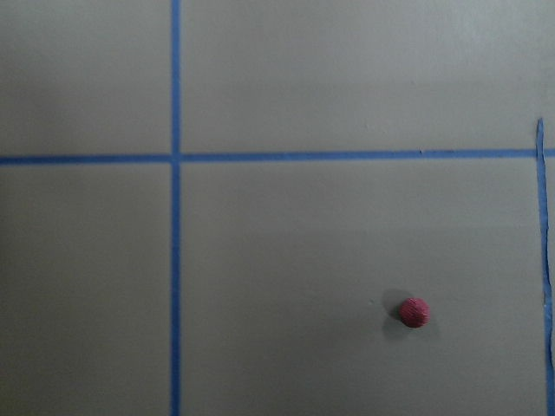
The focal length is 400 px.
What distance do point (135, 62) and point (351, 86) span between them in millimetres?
234

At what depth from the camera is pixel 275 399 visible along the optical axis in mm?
421

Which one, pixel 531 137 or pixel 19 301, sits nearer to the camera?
pixel 19 301

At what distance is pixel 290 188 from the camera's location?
432 mm

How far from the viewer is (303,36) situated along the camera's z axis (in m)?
0.44

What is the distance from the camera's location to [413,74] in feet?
1.45

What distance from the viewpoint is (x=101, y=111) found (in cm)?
42.8

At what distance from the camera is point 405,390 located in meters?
0.43

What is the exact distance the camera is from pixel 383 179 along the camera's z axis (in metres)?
0.44

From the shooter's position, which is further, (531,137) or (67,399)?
(531,137)

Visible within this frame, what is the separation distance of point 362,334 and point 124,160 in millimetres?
312

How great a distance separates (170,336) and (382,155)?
29.6 cm

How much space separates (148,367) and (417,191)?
1.114 feet

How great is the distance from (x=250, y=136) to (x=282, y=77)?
7.3cm

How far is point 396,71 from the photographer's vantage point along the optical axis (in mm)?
442

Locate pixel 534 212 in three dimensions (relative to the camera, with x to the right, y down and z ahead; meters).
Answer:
(0.281, 0.003, 0.441)

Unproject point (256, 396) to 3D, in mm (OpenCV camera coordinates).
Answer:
(-23, 194, 420)

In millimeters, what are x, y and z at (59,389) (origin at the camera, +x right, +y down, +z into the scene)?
(-224, 184, 412)

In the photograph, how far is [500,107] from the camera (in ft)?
1.46

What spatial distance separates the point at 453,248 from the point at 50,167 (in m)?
0.44
